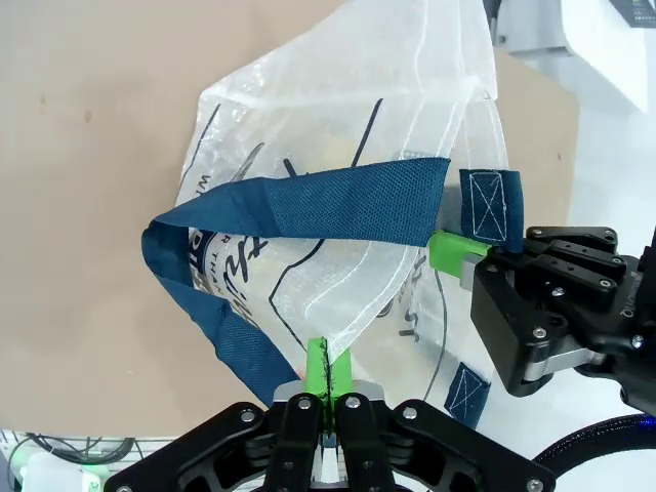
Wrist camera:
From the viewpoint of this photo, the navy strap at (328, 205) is 146 millimetres away.
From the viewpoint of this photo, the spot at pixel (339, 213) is 145 millimetres away.
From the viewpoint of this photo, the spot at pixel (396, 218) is 135 millimetres away.
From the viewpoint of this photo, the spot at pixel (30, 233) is 302 millimetres away.
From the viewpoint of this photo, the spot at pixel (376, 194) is 137 millimetres away.
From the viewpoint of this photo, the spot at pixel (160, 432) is 430 millimetres away.
